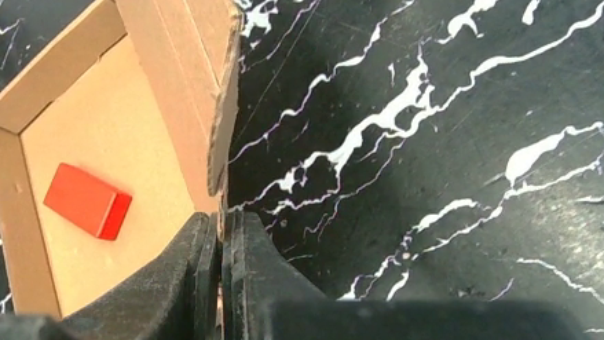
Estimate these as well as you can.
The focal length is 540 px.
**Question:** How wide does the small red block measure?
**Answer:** 3.0 centimetres

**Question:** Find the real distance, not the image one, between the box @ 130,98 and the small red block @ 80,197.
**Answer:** 6.8 centimetres

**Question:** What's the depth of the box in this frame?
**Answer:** 33.8 centimetres

